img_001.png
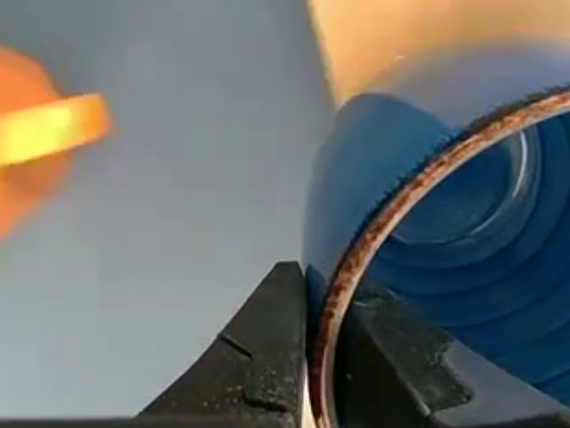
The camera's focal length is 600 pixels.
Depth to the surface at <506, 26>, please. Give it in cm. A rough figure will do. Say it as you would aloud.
eighteen centimetres

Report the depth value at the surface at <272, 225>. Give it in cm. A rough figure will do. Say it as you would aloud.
twenty-four centimetres

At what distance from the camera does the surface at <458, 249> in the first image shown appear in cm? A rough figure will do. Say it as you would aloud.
sixteen centimetres

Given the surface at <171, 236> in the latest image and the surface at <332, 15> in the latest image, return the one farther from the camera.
the surface at <171, 236> in the latest image

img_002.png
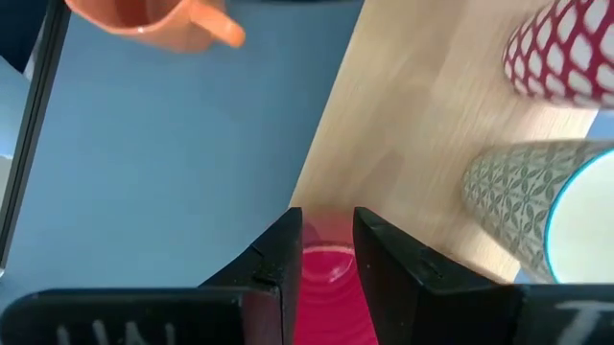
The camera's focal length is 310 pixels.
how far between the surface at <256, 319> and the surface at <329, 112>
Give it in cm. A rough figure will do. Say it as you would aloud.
twenty-one centimetres

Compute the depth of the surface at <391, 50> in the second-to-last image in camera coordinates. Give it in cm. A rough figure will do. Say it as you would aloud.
eighteen centimetres

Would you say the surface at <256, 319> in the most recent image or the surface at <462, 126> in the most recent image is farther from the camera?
the surface at <462, 126> in the most recent image

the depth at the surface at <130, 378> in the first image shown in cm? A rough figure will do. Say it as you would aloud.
twenty-seven centimetres

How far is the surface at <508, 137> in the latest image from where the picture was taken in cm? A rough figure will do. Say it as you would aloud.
twenty-three centimetres

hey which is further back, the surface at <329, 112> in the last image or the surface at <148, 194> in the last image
the surface at <148, 194> in the last image

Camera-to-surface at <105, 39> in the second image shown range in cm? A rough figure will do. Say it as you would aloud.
twenty-eight centimetres

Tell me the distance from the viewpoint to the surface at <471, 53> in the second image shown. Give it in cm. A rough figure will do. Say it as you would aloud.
twenty-three centimetres

